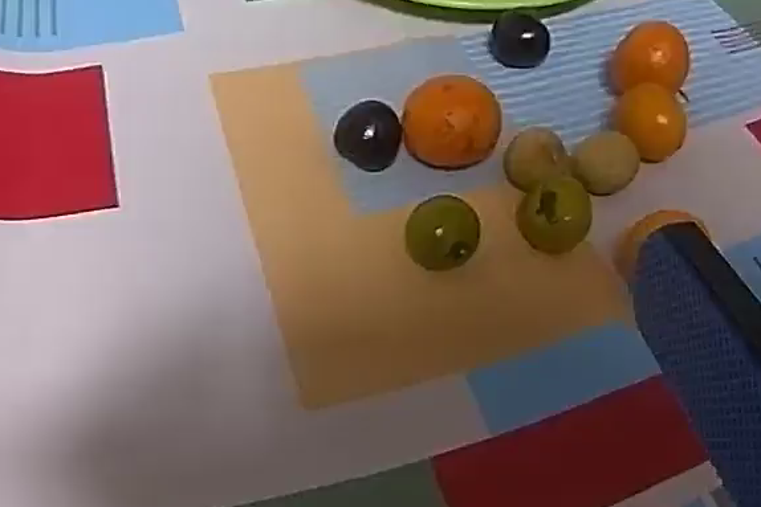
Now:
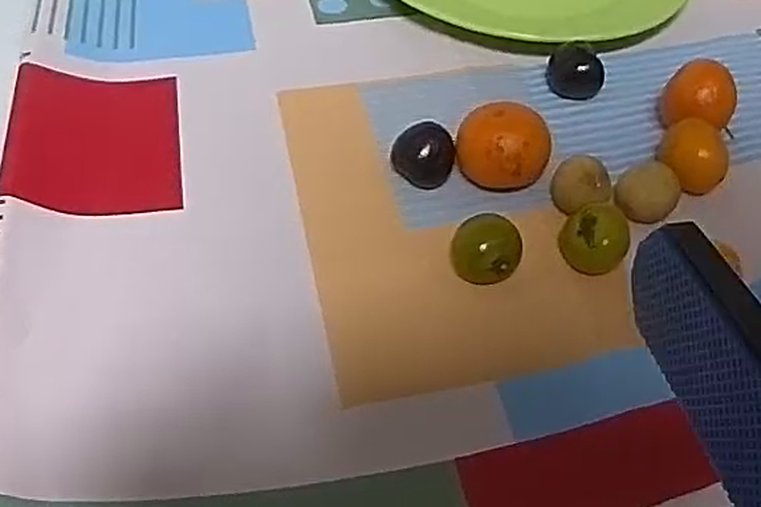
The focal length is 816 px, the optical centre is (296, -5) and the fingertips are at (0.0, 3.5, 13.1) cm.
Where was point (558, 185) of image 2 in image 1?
[512, 161]
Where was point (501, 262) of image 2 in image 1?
[459, 246]
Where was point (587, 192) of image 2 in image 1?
[544, 166]
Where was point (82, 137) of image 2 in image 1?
[9, 134]
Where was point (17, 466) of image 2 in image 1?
out of view
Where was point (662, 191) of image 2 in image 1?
[620, 161]
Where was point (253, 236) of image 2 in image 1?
[195, 231]
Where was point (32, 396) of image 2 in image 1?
out of view
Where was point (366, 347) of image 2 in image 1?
[324, 344]
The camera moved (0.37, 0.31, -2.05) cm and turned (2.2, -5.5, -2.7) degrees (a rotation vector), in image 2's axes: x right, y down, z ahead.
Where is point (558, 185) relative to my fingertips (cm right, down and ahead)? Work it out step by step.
In image 1: (512, 161)
Lens distortion: too large to triangulate
Depth by eye ~ 32.8 cm
Right of the camera ~ 11.2 cm
Down from the camera ~ 8.1 cm
From the fingertips = (right, down, depth) - fingertips = (11.2, 8.1, 32.8) - (0.0, 3.5, 13.1) = (11.2, 4.6, 19.7) cm
Between the fingers? no
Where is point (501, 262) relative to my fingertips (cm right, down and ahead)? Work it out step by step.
In image 1: (459, 246)
Lens distortion: too large to triangulate
Depth by eye ~ 29.7 cm
Right of the camera ~ 7.9 cm
Down from the camera ~ 10.4 cm
From the fingertips = (right, down, depth) - fingertips = (7.9, 10.4, 29.7) - (0.0, 3.5, 13.1) = (7.9, 6.9, 16.6) cm
Between the fingers? no
